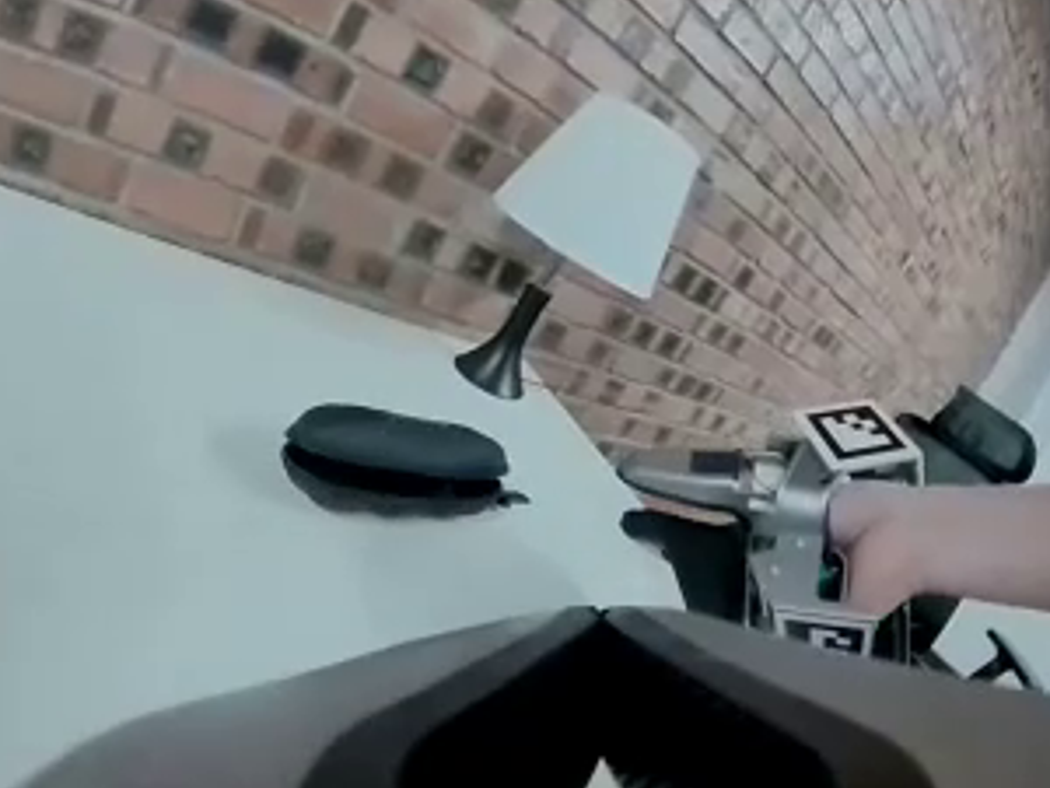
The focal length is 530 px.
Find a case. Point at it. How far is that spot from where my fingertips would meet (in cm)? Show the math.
Where the fingertips would meet: pixel (622, 585), depth ~ 11.0 cm
Case: pixel (390, 457), depth ~ 34.6 cm
Ahead = object depth - fingertip depth = 34.6 - 11.0 = 23.6 cm
Right of the fingertips ~ -14.2 cm
Down from the fingertips ~ 2.6 cm
Total distance = sqrt(ahead**2 + right**2 + down**2) = sqrt(23.6**2 + (-14.2)**2 + 2.6**2) = 27.7 cm
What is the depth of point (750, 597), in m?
0.28
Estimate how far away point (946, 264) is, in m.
1.48
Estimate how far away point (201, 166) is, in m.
0.47
